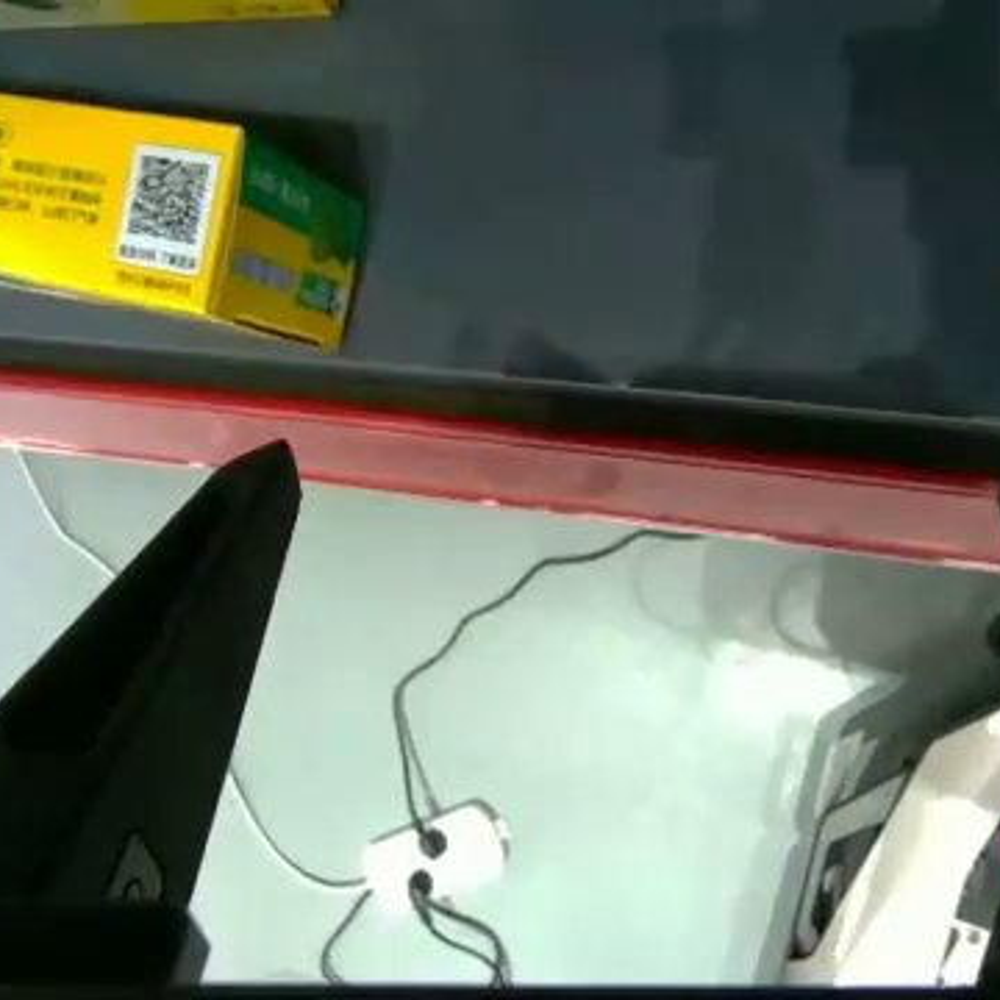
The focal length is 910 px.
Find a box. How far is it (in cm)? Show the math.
Position in the image: (123, 206)
Edge pixels: (4, 276), (42, 100)
Size in the image = sqrt((42 - 4)**2 + (276 - 100)**2) = 180 px
Actual size ~ 3.4 cm
Distance = focal length * actual size / size in the image = 910 * 3.4 / 180 = 17.2 cm
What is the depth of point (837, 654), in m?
1.005
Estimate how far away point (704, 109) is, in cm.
18.5
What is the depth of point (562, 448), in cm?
19.5
